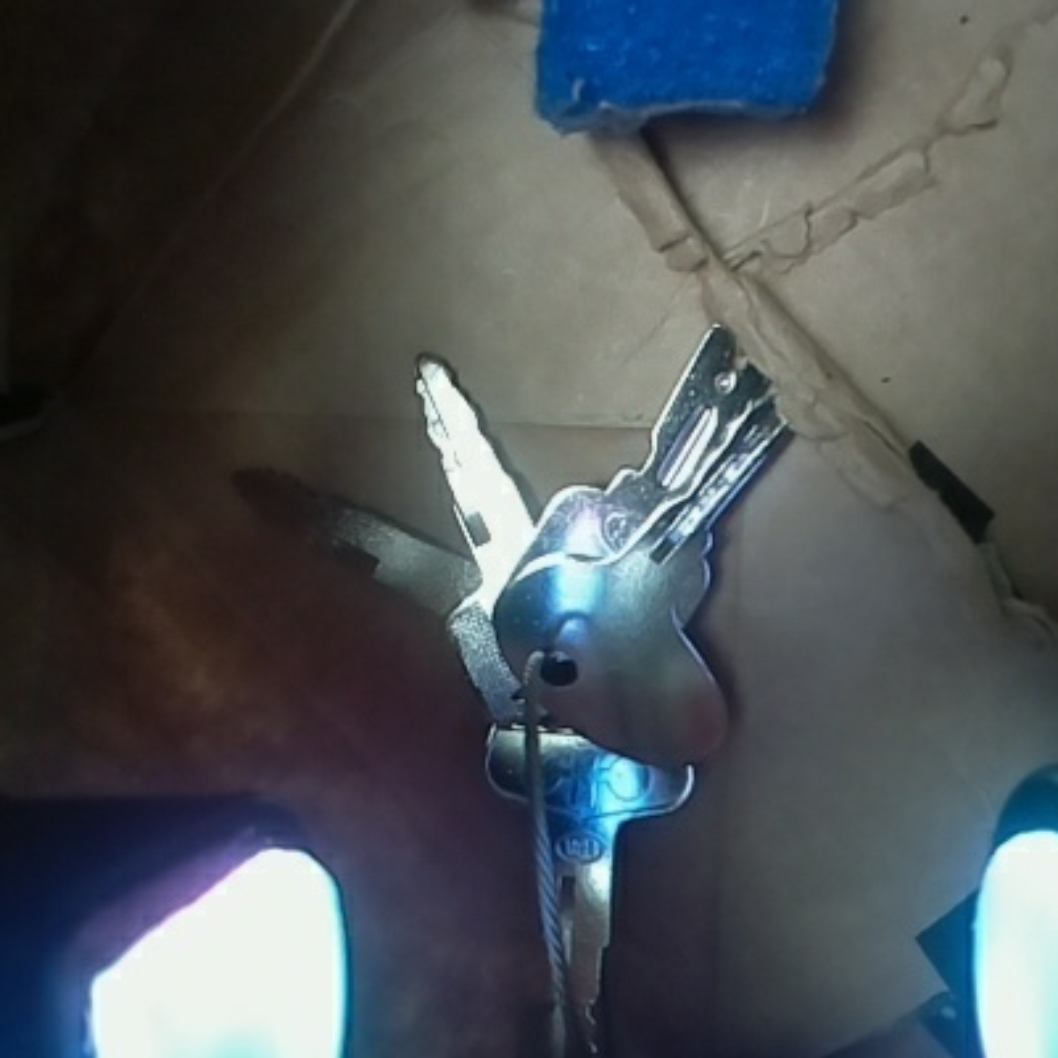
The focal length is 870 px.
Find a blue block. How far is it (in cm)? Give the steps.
Pixel: (695, 11)
Opposite edges: (542, 18), (837, 18)
Apparent span = 837 - 542 = 295 px
Real span ≈ 3.0 cm
Distance = focal length · real span / apparent span = 870 · 3.0 / 295 = 8.8 cm
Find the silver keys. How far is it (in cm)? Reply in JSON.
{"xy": [594, 655], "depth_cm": 11.7}
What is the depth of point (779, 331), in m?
0.11
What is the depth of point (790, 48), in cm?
8.5
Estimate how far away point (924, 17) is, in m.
0.10
